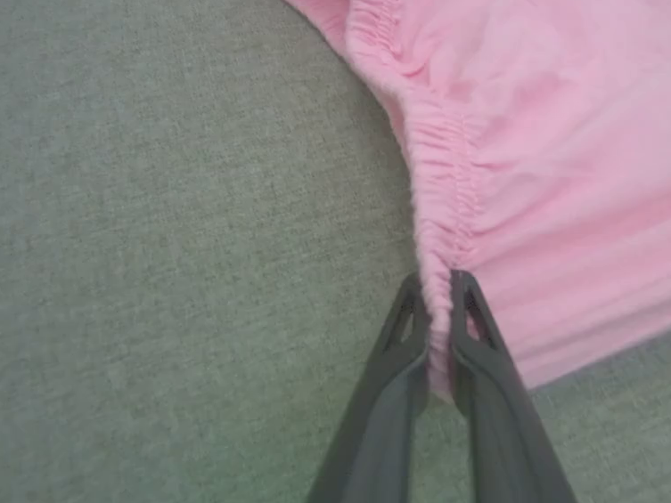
- Which one is deeper in the image, pixel x=64, y=78 or pixel x=209, y=289?
- Pixel x=64, y=78.
- Which one is deeper in the image, pixel x=249, y=369 or pixel x=621, y=31?
- Pixel x=621, y=31.
- Which one is deeper in the image, pixel x=212, y=240 or the gathered waistband located at x=438, y=181?
- Pixel x=212, y=240.
- how far is pixel x=597, y=121 from the gathered waistband located at x=438, y=181 in real life
- 0.066 m.
- How far is pixel x=621, y=31 away from pixel x=209, y=289?
- 0.176 m.
- Depth estimate for pixel x=597, y=121, please.
- 0.135 m.
- Range to pixel x=648, y=208?
- 0.123 m.
